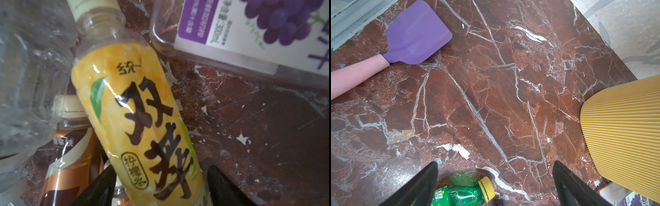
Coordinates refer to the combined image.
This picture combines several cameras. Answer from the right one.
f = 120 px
2 centimetres forward along the gripper axis — would that still leave it short of the green bottle located at [462, 194]?
a: Yes
b: No
Answer: a
Say whether I should move up or down, in my camera's view, to point at the green bottle located at [462, 194].
a: down
b: up
Answer: a
I need to center on the green bottle located at [462, 194]. Shift left or right?
a: right
b: left
Answer: b
sideways offset the purple spatula located at [416, 34] vs gripper
a: left 11.9 centimetres
b: right 11.9 centimetres
Answer: a
